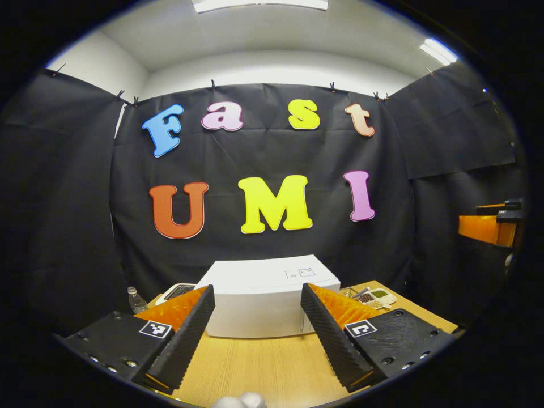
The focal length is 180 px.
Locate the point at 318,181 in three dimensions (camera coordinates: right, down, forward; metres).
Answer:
(0.226, -0.125, 0.845)

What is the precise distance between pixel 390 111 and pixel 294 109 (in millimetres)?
663

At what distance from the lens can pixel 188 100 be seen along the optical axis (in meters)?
0.79

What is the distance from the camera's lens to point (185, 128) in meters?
0.78

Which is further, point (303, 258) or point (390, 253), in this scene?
point (390, 253)

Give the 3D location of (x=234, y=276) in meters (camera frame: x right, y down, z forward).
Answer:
(-0.103, 0.233, 0.466)

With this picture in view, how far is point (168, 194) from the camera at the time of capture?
0.74 metres

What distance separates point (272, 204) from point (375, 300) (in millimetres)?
650

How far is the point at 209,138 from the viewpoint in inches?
31.35

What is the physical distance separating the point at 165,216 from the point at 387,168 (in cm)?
117.8

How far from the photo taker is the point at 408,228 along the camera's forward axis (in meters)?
0.84

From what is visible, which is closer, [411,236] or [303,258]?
[303,258]

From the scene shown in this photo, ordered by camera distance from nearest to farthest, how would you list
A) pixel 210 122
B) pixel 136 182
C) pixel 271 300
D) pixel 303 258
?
pixel 271 300, pixel 303 258, pixel 136 182, pixel 210 122

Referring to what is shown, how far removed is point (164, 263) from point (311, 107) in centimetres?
120.3

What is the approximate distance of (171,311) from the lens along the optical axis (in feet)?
0.28

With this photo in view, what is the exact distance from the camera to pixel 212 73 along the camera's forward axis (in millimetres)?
817

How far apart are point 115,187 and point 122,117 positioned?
1.670ft

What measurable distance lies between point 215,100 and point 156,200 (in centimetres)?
68.5

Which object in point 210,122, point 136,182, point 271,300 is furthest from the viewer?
point 210,122

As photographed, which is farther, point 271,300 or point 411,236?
point 411,236

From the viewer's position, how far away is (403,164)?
85.3cm

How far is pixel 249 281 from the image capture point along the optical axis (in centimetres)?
43.2

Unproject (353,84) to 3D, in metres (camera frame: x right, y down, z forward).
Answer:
(0.594, -0.964, 0.920)
